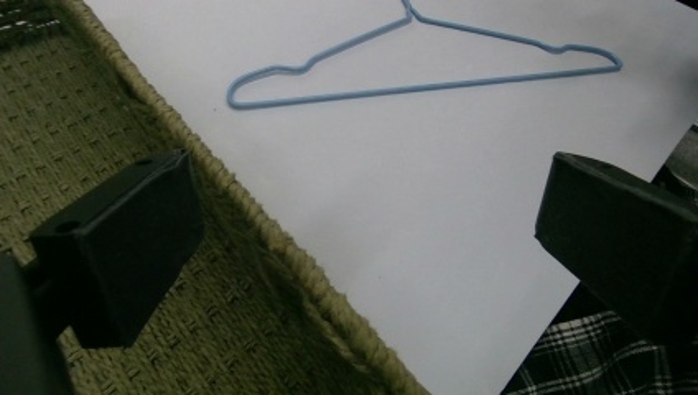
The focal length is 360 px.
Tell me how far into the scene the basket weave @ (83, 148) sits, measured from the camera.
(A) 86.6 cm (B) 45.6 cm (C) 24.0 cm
C
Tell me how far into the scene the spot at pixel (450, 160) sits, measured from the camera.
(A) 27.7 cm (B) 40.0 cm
A
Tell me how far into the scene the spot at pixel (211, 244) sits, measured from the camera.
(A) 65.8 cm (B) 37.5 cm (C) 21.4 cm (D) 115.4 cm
C
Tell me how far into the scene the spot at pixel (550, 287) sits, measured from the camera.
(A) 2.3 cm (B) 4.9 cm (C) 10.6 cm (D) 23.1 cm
D
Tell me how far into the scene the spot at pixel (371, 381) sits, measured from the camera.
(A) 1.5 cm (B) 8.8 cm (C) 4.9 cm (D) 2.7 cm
B
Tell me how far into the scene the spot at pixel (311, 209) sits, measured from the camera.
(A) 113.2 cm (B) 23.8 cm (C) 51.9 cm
B
